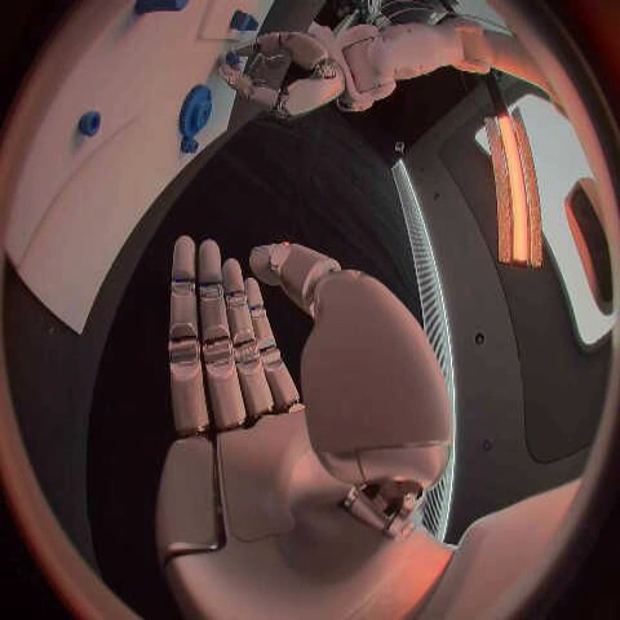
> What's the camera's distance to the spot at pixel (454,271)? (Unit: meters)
about 1.34 meters
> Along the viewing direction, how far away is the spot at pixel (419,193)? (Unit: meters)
about 1.90 meters
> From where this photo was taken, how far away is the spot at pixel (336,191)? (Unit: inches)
about 49 inches
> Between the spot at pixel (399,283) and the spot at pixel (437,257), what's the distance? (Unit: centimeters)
about 64 centimeters
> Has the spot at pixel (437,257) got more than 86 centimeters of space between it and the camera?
yes
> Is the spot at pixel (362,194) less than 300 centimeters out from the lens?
yes
